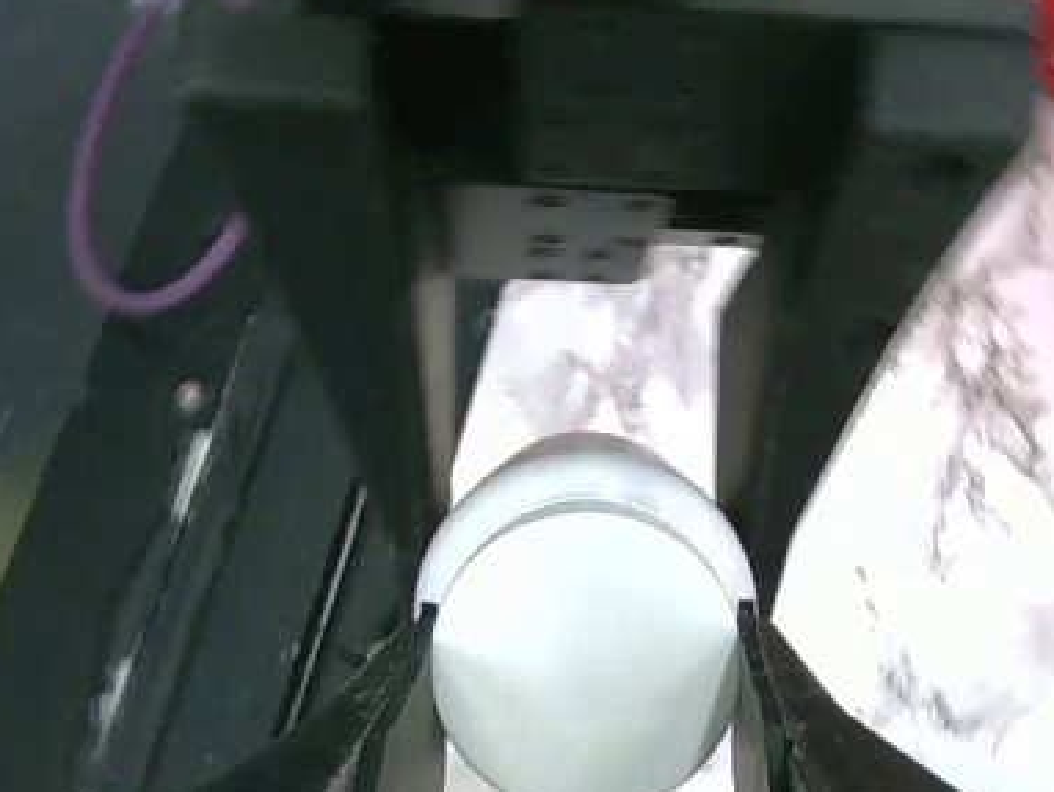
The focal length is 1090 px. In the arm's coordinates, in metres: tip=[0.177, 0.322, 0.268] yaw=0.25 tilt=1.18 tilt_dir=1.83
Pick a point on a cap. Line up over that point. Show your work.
Cap: pixel (583, 638)
Spot straight below the gripper: (595, 648)
Offset right in the image ≈ 0.000 m
Offset up in the image ≈ -0.002 m
Image right, in the arm's axes = (cos(yaw), sin(yaw)) = (cos(0.25), sin(0.25)) = (0.969, 0.247)
Image up, in the arm's axes = (-sin(yaw), cos(yaw)) = (-0.247, 0.969)
Move = offset right * image right + offset up * image up = 0.000 * (0.969, 0.247) + (-0.002) * (-0.247, 0.969) = (0.000, -0.002) m
Goal = tip + move = (0.177, 0.322) + (0.000, -0.002) = (0.177, 0.320) m
Distance to move = sqrt(0.000^2 + (-0.002)^2) = 0.002 m
Lined up already (within 0.02 m)? 0.002 < 0.02, so yes
